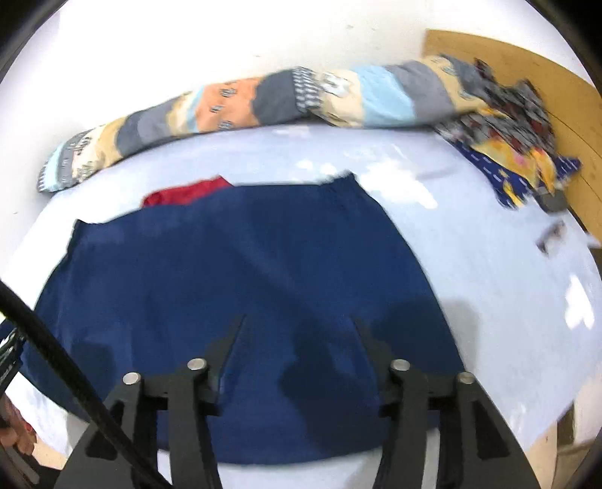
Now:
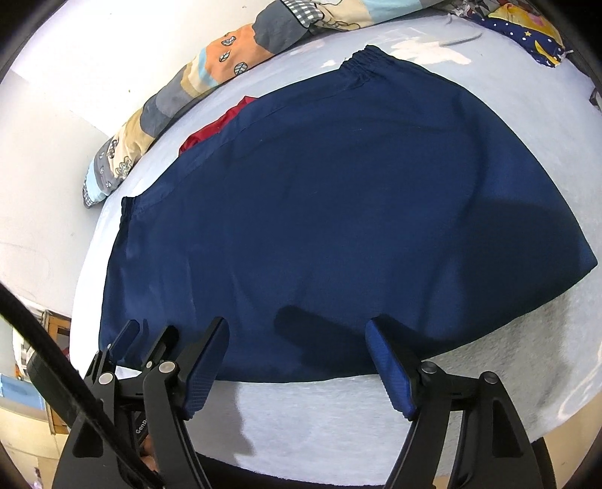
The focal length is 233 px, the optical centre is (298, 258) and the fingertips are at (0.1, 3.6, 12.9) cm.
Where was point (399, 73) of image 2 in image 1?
[361, 214]
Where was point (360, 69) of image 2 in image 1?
[330, 196]
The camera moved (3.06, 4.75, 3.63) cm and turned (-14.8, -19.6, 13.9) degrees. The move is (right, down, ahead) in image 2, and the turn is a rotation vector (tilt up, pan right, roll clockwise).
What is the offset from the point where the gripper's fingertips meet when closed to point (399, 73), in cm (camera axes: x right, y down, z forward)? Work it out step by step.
In image 1: (361, 214)
Lens distortion: too large to triangulate
Depth by eye ≈ 15.2 cm
Right of the camera ≈ 9.6 cm
Down from the camera ≈ -17.6 cm
Offset = (right, down, depth) - fingertips = (9.6, -17.6, 15.2) - (0.1, 3.6, 12.9) = (9.5, -21.2, 2.3) cm
Between the fingers? no
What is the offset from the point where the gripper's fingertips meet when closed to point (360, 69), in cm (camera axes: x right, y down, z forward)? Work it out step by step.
In image 1: (330, 196)
Lens distortion: too large to triangulate
Depth by eye ≈ 18.4 cm
Right of the camera ≈ 6.7 cm
Down from the camera ≈ -20.6 cm
Offset = (right, down, depth) - fingertips = (6.7, -20.6, 18.4) - (0.1, 3.6, 12.9) = (6.6, -24.2, 5.5) cm
Between the fingers? no
